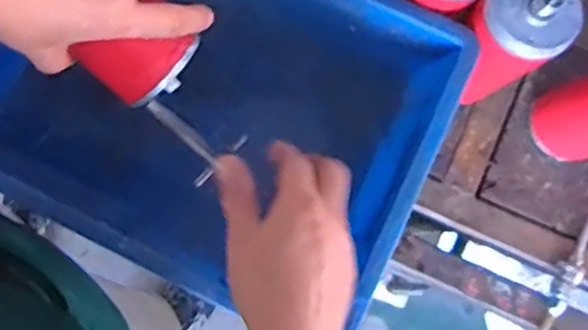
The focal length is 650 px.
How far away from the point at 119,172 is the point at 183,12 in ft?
0.724

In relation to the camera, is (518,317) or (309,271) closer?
(309,271)

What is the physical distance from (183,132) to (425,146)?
0.200 m

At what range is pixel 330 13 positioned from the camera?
604mm

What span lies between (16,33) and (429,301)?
123.3 centimetres

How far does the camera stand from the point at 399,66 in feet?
2.015

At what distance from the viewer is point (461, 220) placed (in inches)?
27.27

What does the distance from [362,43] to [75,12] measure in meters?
0.311

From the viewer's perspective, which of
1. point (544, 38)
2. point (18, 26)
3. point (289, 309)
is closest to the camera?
point (18, 26)

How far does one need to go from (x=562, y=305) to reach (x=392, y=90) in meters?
0.266

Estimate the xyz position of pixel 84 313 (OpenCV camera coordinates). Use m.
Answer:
(-0.169, 0.120, 0.513)

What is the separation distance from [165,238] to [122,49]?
25.3 cm

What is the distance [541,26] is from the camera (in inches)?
21.17

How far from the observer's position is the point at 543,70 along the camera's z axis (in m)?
0.715

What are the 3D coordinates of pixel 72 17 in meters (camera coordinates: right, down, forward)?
(-0.133, -0.089, 0.373)

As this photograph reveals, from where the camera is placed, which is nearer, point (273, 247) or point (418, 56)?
point (273, 247)

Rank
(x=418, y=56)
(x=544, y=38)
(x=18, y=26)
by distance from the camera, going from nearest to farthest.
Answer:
(x=18, y=26) → (x=544, y=38) → (x=418, y=56)

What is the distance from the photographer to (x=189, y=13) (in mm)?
448

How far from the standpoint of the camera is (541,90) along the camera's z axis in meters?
0.706

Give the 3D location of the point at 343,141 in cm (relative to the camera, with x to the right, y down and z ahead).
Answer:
(4.6, -2.3, 63.1)

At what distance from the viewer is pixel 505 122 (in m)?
0.701

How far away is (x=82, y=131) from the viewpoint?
582mm

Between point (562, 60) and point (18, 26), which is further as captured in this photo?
point (562, 60)
